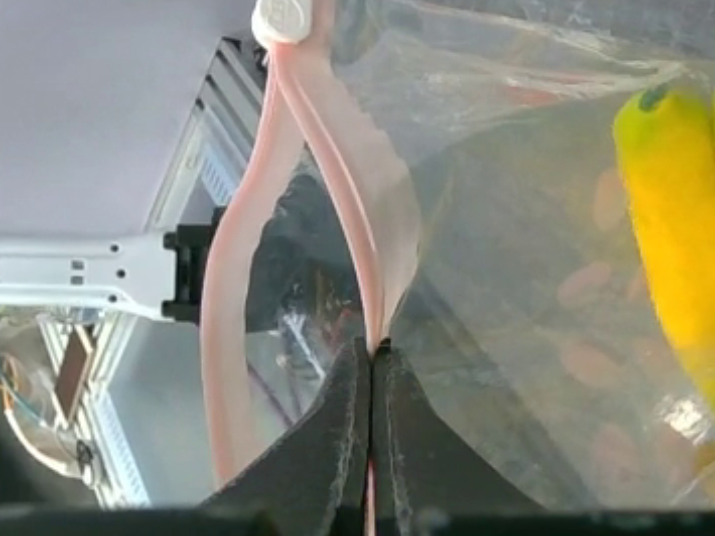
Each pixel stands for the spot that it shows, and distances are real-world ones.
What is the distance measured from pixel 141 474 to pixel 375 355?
0.850 m

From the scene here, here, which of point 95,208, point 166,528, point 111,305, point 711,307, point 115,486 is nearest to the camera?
point 166,528

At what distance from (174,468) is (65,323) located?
0.330m

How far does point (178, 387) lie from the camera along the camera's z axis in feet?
2.820

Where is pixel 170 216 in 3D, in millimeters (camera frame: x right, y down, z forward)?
(-208, -57, 886)

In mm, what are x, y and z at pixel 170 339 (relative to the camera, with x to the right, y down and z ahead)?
(-205, 78, 875)

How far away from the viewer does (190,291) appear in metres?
0.527

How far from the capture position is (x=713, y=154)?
0.914 ft

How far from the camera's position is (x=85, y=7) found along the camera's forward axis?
0.720m

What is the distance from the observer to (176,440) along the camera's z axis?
85.9 cm

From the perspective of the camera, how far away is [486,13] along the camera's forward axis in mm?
535

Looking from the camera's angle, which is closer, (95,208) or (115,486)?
(95,208)

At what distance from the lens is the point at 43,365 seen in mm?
1280

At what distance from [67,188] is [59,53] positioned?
15.9cm

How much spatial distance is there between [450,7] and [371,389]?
1.612 feet

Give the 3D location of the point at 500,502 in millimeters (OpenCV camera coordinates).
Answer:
(14, 23, 77)

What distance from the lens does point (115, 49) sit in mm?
764

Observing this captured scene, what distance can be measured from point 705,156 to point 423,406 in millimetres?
212

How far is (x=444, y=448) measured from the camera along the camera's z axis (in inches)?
3.74

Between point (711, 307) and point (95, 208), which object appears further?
point (95, 208)

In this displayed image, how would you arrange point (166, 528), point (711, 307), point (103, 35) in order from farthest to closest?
point (103, 35), point (711, 307), point (166, 528)

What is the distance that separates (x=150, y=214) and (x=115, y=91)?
0.167 meters

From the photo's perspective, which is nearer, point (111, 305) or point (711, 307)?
point (711, 307)
